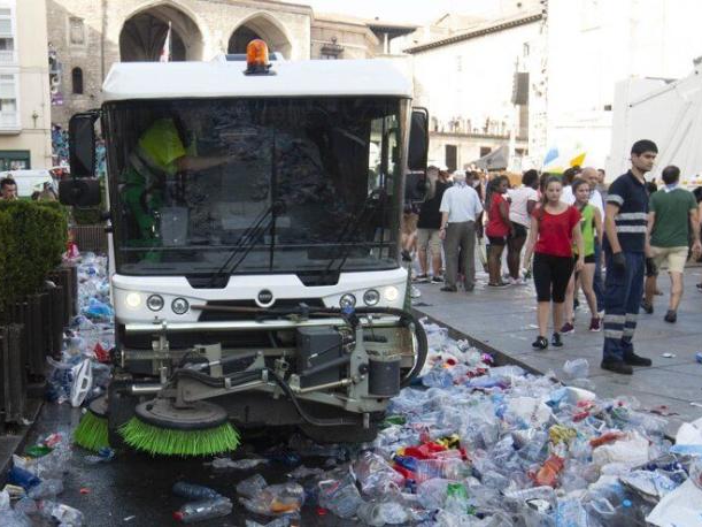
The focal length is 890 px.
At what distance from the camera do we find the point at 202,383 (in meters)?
5.12

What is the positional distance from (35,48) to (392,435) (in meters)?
49.8

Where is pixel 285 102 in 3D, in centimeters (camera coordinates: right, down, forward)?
(-42, -102, 565)

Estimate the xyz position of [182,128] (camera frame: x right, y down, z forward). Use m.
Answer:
(-1.06, -0.84, 5.57)

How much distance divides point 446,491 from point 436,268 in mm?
9582

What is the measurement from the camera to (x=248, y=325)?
533 centimetres

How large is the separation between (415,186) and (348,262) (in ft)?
2.64

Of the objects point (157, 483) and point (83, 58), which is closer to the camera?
point (157, 483)

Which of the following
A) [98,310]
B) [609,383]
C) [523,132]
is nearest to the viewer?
[609,383]

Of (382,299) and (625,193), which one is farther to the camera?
(625,193)

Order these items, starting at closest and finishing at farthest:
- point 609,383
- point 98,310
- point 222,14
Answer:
point 609,383 < point 98,310 < point 222,14

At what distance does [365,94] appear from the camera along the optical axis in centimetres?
566

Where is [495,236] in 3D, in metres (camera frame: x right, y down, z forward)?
(2.21, -0.41, 13.65)

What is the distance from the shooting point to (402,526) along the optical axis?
5052mm

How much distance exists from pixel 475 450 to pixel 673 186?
5.78 metres

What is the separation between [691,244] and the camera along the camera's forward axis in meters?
15.2

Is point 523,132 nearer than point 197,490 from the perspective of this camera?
No

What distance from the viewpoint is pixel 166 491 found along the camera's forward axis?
5.61 metres

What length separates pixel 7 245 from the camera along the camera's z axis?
7.34 metres

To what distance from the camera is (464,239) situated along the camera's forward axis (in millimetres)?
13467

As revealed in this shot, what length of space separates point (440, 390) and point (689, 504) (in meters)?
3.13

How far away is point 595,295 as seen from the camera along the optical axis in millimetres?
10893

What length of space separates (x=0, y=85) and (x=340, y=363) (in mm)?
50283
